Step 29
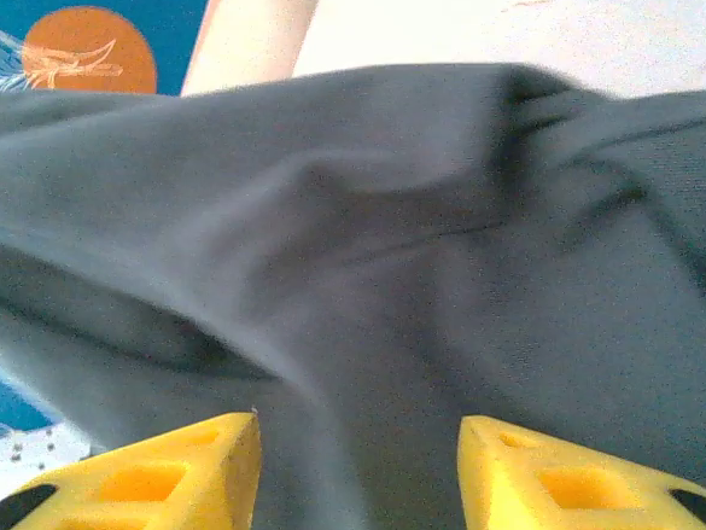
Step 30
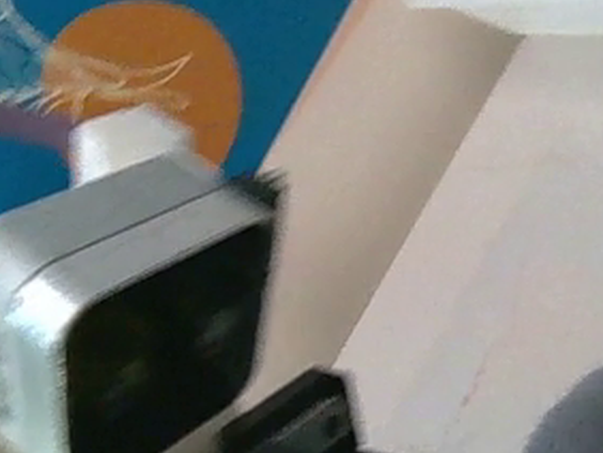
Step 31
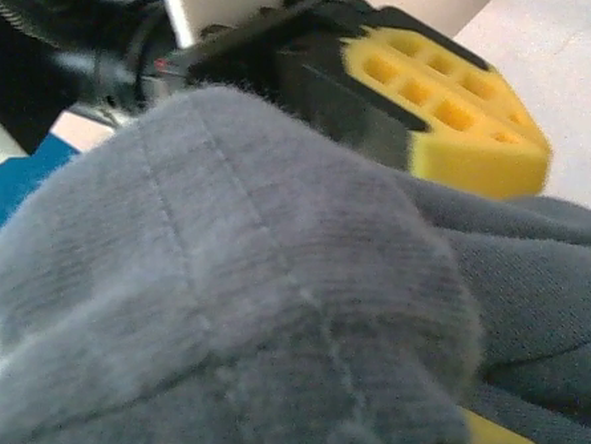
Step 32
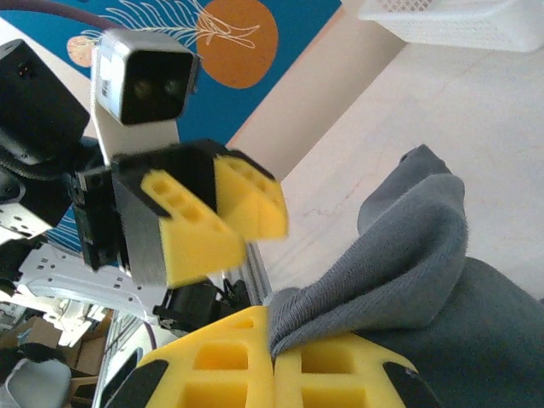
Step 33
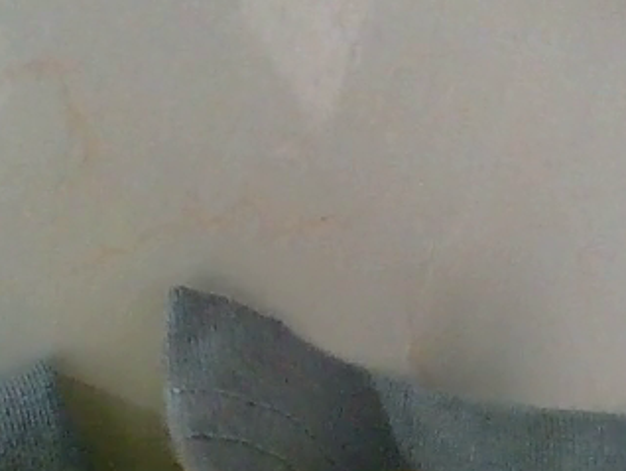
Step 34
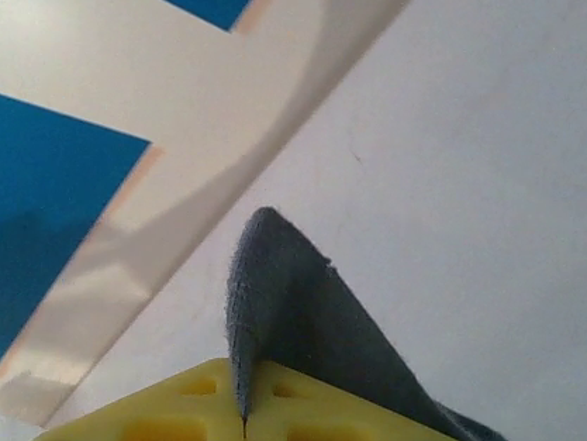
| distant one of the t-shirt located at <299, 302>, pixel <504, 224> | pixel <504, 224> |
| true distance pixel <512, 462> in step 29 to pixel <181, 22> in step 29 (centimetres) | 73.0 |
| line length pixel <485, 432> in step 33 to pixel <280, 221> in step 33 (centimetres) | 3.8 |
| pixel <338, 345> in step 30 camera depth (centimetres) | 80.3 |
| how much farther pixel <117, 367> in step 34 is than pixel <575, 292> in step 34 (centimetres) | 34.4 |
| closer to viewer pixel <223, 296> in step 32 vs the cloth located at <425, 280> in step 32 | cloth located at <425, 280> in step 32 |
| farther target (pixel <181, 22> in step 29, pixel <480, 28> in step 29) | pixel <181, 22> in step 29 |
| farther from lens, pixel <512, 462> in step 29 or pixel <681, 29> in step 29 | pixel <681, 29> in step 29 |
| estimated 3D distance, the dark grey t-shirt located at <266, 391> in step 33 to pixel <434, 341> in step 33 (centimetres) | 3.0 |
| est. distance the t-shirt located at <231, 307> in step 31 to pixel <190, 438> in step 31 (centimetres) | 1.2 |
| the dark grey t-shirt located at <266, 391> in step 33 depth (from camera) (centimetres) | 9.6 |
